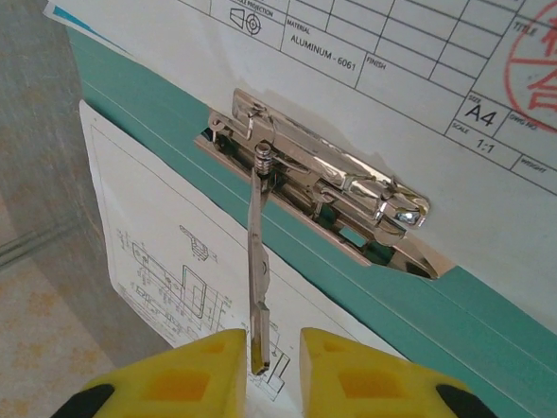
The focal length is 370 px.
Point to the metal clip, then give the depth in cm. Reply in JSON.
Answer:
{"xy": [318, 185], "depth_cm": 12.0}

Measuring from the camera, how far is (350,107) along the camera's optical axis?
0.098m

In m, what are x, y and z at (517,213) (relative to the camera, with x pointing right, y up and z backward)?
(0.054, -0.001, -0.083)

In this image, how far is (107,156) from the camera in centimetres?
21.8

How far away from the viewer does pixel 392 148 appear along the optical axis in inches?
3.78

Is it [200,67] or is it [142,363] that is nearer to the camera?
[142,363]

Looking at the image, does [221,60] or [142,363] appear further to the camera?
[221,60]

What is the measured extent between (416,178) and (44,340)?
0.789 meters

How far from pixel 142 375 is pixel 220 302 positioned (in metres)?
0.154

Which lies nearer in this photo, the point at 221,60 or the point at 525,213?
the point at 525,213

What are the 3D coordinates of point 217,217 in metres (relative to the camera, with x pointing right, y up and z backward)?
(-0.029, -0.004, -0.175)

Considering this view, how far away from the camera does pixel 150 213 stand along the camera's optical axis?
0.218 metres

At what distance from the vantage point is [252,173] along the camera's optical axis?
135 mm

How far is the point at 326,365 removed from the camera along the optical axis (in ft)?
0.231

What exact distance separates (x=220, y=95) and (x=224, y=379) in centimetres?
9.5

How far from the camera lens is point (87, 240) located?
36.4 cm

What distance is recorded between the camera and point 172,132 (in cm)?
16.7

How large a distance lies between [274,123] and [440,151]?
52 mm
